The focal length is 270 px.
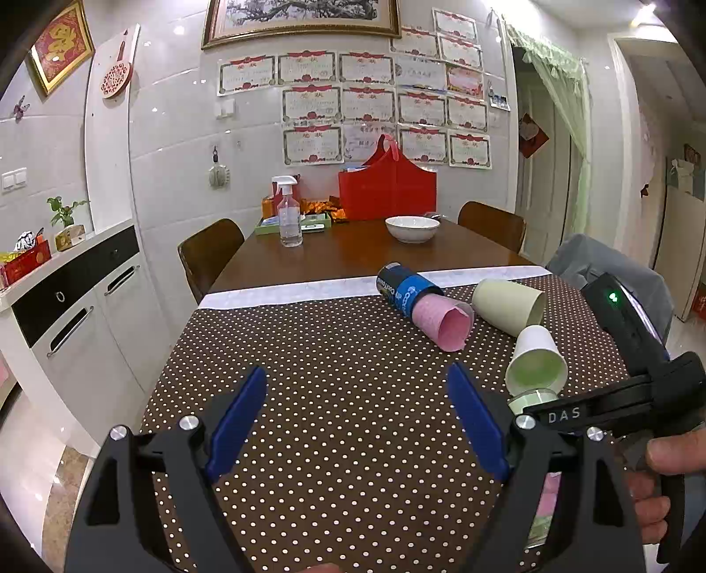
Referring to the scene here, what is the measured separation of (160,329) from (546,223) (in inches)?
115.66

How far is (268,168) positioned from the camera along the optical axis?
1.102 m

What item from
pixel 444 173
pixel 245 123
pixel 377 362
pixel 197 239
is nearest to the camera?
pixel 377 362

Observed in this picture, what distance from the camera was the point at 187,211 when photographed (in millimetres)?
1105

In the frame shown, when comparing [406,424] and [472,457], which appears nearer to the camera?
[472,457]

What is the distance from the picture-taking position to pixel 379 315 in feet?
1.421

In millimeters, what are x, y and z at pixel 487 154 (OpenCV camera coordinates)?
(737, -785, 1232)

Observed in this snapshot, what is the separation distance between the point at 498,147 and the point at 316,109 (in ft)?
3.313

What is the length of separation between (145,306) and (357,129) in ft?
4.551

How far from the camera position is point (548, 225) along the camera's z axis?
6.091 feet

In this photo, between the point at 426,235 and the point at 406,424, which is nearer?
the point at 406,424

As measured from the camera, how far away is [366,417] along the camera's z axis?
10.19 inches

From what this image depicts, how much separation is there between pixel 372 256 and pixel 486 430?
0.629 meters

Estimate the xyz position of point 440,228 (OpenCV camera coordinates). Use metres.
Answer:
(0.319, -0.253, 0.960)

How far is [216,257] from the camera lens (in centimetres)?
80.4

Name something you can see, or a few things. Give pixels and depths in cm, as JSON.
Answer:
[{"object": "bowl", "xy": [411, 228], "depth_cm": 74.0}]

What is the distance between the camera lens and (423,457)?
0.213m

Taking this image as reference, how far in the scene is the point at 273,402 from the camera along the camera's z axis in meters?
0.276
